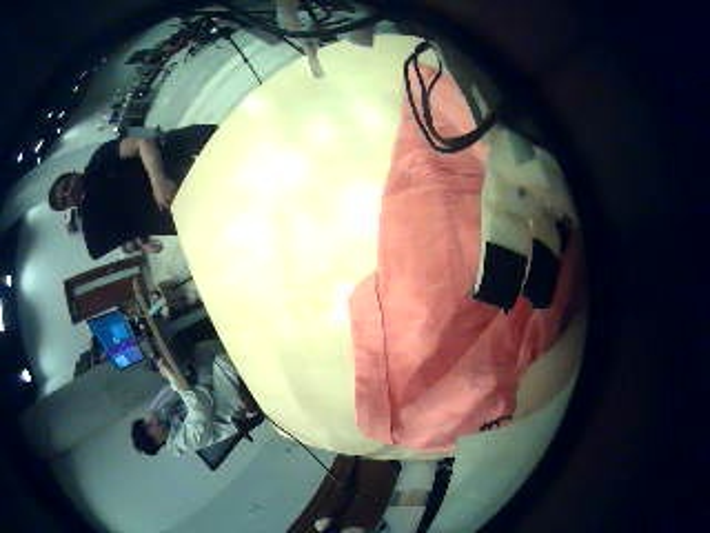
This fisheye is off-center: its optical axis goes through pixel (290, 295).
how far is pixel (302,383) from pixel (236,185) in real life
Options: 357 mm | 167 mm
357 mm
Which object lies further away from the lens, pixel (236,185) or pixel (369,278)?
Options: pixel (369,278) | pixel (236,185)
pixel (236,185)
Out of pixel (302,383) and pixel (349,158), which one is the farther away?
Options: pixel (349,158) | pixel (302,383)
pixel (302,383)
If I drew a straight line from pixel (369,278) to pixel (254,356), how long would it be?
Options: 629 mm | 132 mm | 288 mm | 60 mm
288 mm
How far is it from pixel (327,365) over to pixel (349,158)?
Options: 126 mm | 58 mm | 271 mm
271 mm
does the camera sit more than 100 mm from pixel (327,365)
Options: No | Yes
Yes
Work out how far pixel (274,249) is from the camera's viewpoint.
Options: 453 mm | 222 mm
222 mm
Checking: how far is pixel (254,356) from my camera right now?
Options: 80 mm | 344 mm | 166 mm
344 mm
